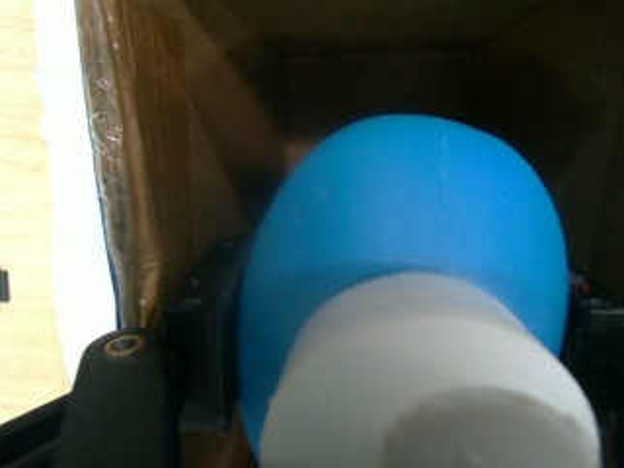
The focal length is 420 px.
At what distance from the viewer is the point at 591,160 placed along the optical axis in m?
0.096

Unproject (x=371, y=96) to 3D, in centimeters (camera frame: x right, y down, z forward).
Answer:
(3.1, -7.2, 22.0)

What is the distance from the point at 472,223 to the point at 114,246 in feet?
0.188

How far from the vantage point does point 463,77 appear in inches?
8.27

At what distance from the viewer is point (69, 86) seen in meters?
0.235

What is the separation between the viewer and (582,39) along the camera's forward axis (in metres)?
0.102

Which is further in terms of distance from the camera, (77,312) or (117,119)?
(77,312)

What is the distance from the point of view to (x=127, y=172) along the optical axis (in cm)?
6.8

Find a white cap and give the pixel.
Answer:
(428,389)

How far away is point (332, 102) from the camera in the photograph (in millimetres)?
222

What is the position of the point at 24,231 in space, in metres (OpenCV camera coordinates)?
(-0.178, -0.002, 0.271)

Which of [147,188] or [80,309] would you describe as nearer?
[147,188]

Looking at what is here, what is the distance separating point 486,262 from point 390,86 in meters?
0.168

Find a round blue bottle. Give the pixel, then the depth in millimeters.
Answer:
[408,225], 70 millimeters

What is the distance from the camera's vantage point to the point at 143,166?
71 mm

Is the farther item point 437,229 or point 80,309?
point 80,309

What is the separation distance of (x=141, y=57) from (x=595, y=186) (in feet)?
0.304

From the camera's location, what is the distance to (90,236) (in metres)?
0.259

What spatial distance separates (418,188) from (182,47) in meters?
0.056
